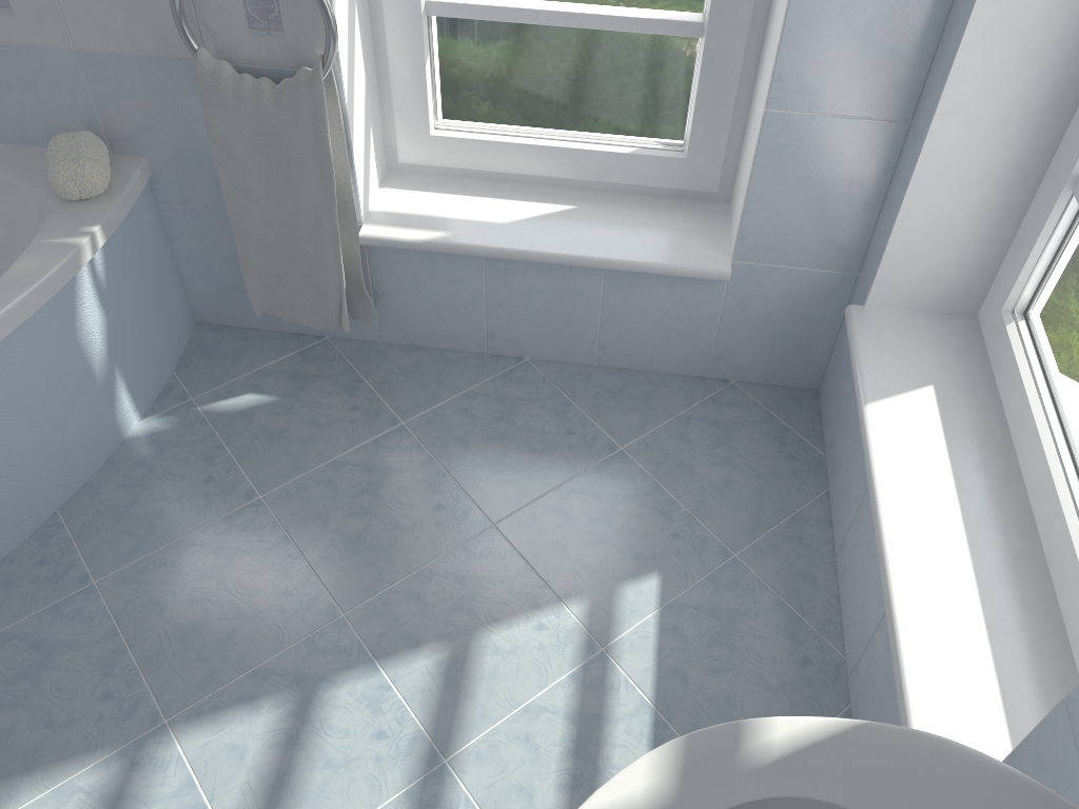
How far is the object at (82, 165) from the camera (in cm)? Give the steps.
Endpoints: (78, 130), (78, 200)
Real size ≈ 13.3 cm
Size in the image = 200 - 130 = 70 px
Focal length ≈ 930 px
Distance from the camera = focal length * real size / size in the image = 930 * 13.3 / 70 = 176.7 cm
